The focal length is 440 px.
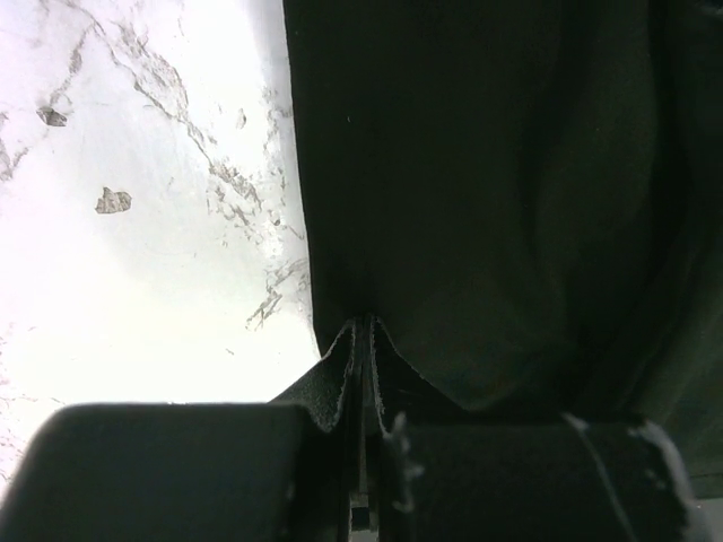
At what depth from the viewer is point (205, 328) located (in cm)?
14.9

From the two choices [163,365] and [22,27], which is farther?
[163,365]

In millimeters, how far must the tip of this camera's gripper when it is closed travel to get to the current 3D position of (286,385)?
40

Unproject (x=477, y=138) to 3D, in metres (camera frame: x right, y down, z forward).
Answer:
(0.028, -0.035, 0.114)

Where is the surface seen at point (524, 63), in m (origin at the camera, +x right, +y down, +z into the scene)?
(0.037, -0.050, 0.104)

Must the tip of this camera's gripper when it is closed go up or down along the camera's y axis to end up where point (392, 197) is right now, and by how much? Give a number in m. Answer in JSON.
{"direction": "up", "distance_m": 0.039}

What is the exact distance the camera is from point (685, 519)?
29 millimetres

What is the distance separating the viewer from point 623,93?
0.345 ft

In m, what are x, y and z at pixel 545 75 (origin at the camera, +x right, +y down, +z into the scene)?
(0.043, -0.048, 0.106)

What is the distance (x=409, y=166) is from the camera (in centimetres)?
11.7

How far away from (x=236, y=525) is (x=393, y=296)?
0.111 meters

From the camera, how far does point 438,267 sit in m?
0.133

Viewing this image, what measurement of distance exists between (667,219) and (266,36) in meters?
0.118

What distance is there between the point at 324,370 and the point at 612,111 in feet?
0.306

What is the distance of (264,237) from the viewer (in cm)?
13.3

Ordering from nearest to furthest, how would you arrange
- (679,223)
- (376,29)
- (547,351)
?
(376,29) < (679,223) < (547,351)

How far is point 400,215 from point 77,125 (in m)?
0.088

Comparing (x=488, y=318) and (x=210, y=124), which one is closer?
(x=210, y=124)

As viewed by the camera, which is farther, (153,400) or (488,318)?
(153,400)

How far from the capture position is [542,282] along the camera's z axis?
0.136 meters

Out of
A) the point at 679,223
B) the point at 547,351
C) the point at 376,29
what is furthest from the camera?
the point at 547,351

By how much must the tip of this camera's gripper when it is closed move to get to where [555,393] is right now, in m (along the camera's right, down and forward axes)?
(0.070, 0.026, 0.012)

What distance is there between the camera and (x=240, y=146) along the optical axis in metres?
0.118

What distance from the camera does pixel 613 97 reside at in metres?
0.106

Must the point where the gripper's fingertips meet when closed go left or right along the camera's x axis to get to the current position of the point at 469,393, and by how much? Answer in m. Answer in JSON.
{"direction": "right", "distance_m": 0.039}

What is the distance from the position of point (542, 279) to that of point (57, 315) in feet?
0.512
